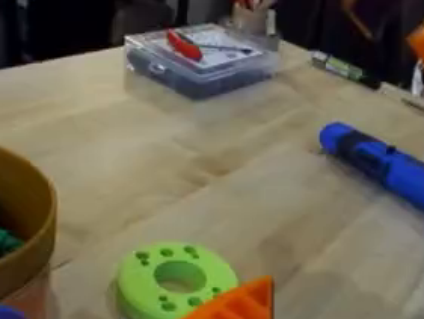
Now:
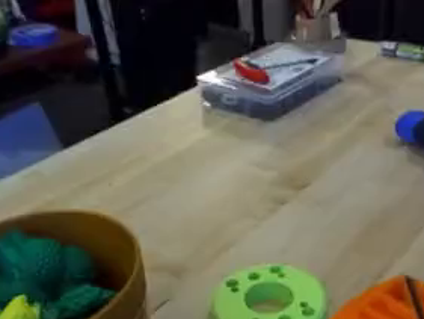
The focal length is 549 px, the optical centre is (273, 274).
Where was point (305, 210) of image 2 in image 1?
[223, 197]
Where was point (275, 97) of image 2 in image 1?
[204, 77]
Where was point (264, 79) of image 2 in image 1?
[197, 56]
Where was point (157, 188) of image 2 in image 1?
[67, 141]
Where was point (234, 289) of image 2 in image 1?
[144, 262]
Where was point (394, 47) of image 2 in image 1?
[324, 59]
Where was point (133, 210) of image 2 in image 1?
[39, 159]
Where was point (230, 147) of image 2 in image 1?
[151, 116]
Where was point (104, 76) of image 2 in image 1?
[5, 14]
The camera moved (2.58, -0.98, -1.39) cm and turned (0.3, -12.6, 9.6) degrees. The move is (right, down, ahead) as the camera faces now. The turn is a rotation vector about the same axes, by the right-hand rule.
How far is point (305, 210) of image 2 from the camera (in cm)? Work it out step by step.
Match in image 1: (223, 197)
Lens distortion: small
Without the rotation = (223, 197) rotated by (-0.3, 12.6, -9.6) degrees = (332, 199)
Disparity in x = 332 - 305 = 27 px
Pixels from centre = 332 - 273 = 59 px
Depth = (focal length × move right - pixels from centre × move ahead) / disparity = (549 × 2.58 - 59 × (-1.39)) / 27 = (1416.42 - (-82.01)) / 27 = 1498.43 / 27 = 55.5 cm
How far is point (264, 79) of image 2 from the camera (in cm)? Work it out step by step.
Match in image 1: (197, 56)
Lens distortion: small
Without the rotation = (197, 56) rotated by (-0.3, 12.6, -9.6) degrees = (283, 68)
Disparity in x = 283 - 264 = 19 px
Pixels from centre = 283 - 273 = 10 px
Depth = (focal length × move right - pixels from centre × move ahead) / disparity = (549 × 2.58 - 10 × (-1.39)) / 19 = (1416.42 - (-13.9)) / 19 = 1430.32 / 19 = 75.3 cm
